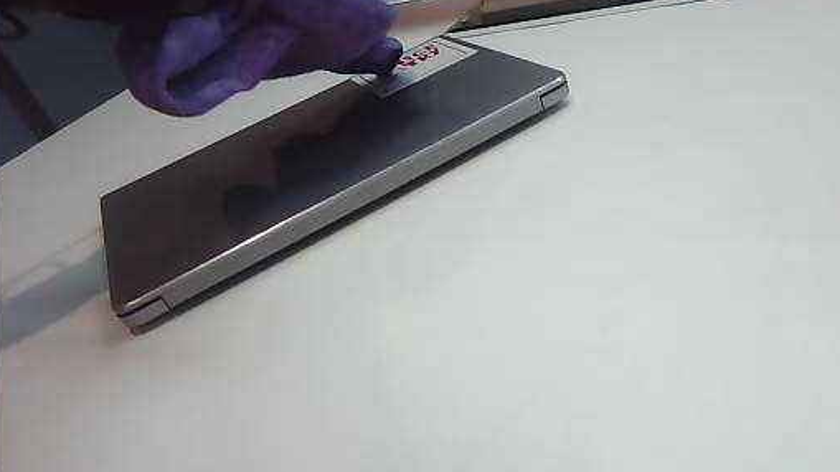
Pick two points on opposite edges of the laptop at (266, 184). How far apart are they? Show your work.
Real span ≈ 32.5 cm
Endpoints: (108, 270), (507, 55)
Span in the image = √((507 − 108)² + (270 − 55)²) = 453 px
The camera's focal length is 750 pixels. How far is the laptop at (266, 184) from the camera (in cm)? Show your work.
Distance = focal length × real span / span in the image = 750 × 32.5 / 453 = 53.8 cm
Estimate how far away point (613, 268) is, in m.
0.361
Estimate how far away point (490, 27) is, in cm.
75.9
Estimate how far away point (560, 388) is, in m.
0.305
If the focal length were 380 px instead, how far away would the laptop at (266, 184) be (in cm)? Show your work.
Distance = focal length × real span / span in the image = 380 × 32.5 / 453 = 27.3 cm
